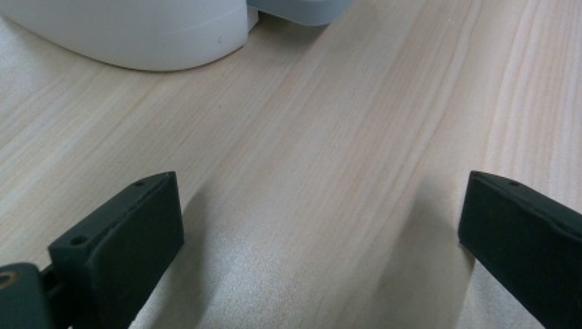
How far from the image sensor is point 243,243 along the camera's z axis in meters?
0.101

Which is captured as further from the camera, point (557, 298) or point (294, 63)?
point (294, 63)

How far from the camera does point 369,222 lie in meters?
0.105

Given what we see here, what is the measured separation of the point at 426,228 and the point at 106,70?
151 millimetres

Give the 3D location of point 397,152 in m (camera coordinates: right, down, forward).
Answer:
(0.042, -0.005, 0.118)

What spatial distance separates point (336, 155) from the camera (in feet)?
0.384

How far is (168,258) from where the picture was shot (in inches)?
3.16

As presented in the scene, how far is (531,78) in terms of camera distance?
137 millimetres

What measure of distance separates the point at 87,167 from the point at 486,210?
134mm

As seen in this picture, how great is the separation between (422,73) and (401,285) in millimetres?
95

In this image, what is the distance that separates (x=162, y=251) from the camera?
0.256ft

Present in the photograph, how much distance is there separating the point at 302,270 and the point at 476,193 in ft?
0.184

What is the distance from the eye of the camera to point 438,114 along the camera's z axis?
127 millimetres

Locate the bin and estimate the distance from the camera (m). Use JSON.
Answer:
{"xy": [139, 33], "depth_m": 0.115}

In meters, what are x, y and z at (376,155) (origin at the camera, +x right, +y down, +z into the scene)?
(0.034, -0.004, 0.117)

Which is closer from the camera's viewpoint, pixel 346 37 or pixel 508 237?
pixel 508 237

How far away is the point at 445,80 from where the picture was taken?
0.447 feet

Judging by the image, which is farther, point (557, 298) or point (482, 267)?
point (482, 267)
